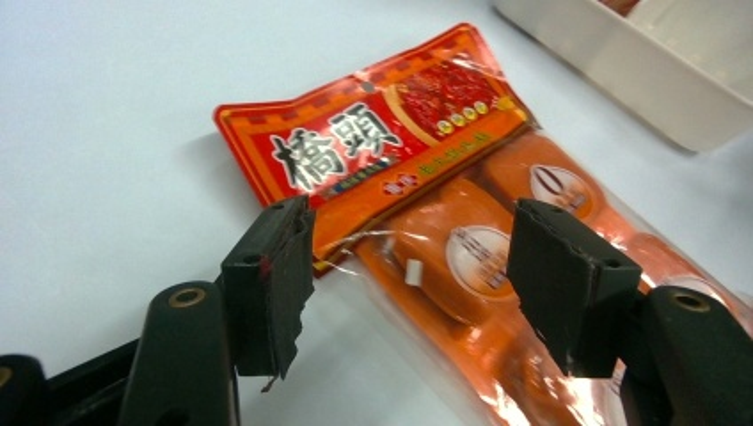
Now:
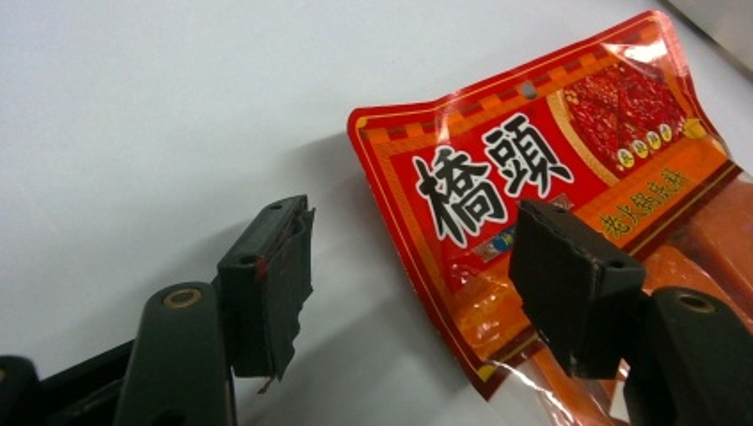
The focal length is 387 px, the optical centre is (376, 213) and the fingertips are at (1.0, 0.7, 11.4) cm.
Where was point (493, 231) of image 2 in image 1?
[334, 180]
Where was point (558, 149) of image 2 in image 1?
[390, 125]
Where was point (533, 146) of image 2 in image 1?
[369, 123]
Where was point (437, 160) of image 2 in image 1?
[293, 138]
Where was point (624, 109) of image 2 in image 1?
[445, 93]
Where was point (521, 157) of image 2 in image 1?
[359, 131]
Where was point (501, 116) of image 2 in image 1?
[345, 105]
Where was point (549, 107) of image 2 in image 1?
[384, 96]
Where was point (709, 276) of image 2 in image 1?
[491, 196]
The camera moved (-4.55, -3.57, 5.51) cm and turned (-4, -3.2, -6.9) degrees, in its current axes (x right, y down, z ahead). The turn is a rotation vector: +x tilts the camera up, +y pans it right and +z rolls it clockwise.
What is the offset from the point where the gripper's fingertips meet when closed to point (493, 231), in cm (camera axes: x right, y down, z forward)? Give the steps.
Match in image 1: (334, 180)
Lens distortion: small
Without the rotation = (334, 180) rotated by (4, 3.2, 6.9) degrees = (361, 149)
Disparity in x = 361 − 493 = -132 px
Pixels from centre = 361 − 376 = -15 px
Depth = (focal length × move right − pixels from centre × move ahead) ÷ disparity = (387 × (-4.55) − (-15) × 5.51) ÷ (-132) = (-1760.85 − (-82.65)) ÷ (-132) = -1678.2 ÷ (-132) = 12.7 cm
Right of the camera = (x − centre x) × depth ÷ focal length = (493 − 376) × 12.7 ÷ 387 = 3.8 cm
Down from the camera = (y − centre y) × depth ÷ focal length = (231 − 213) × 12.7 ÷ 387 = 0.6 cm
Offset = (right, down, depth) − fingertips = (3.8, 0.6, 12.7) − (1.0, 0.7, 11.4) = (2.8, -0.1, 1.3) cm
Would the fingertips close on that exact spot? maybe
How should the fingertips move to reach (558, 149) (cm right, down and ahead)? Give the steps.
Match in image 1: (390, 125)
Lens distortion: small
Without the rotation = (390, 125) rotated by (4, 3.2, 6.9) degrees = (425, 99)
Disparity in x = 425 − 558 = -133 px
Pixels from centre = 425 − 376 = 49 px
Depth = (focal length × move right − pixels from centre × move ahead) ÷ disparity = (387 × (-4.55) − 49 × 5.51) ÷ (-133) = (-1760.85 − 269.99) ÷ (-133) = -2030.84 ÷ (-133) = 15.3 cm
Right of the camera = (x − centre x) × depth ÷ focal length = (558 − 376) × 15.3 ÷ 387 = 7.2 cm
Down from the camera = (y − centre y) × depth ÷ focal length = (149 − 213) × 15.3 ÷ 387 = -2.5 cm
Offset = (right, down, depth) − fingertips = (7.2, -2.5, 15.3) − (1.0, 0.7, 11.4) = (6.2, -3.2, 3.9) cm
Would the fingertips close on that exact spot? no
